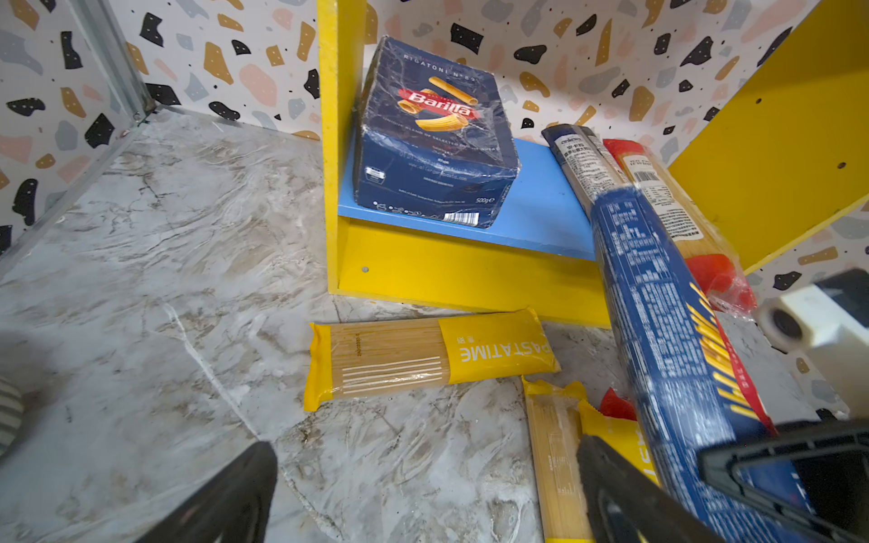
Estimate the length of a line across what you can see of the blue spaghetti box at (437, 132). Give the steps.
Physical size ≈ 14.0 cm
Edges: (359, 119), (514, 146)
Apparent size = √((514 − 359)² + (146 − 119)²) = 157 px
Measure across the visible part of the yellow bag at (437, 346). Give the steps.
Physical size ≈ 29.2 cm
Edges: (310, 367), (542, 330)
Apparent size = √((542 − 310)² + (367 − 330)²) = 235 px
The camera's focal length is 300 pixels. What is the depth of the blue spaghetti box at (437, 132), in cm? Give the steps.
Depth = focal length × physical size ÷ apparent size = 300 × 14.0 ÷ 157 = 26.8 cm
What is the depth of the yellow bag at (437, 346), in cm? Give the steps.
Depth = focal length × physical size ÷ apparent size = 300 × 29.2 ÷ 235 = 37.3 cm
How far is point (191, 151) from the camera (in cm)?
47.4
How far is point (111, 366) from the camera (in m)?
0.298
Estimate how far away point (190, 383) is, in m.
0.306
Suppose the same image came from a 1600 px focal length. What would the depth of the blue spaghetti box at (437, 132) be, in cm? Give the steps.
Depth = focal length × physical size ÷ apparent size = 1600 × 14.0 ÷ 157 = 142.7 cm
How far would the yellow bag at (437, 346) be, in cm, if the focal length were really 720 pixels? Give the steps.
Depth = focal length × physical size ÷ apparent size = 720 × 29.2 ÷ 235 = 89.5 cm
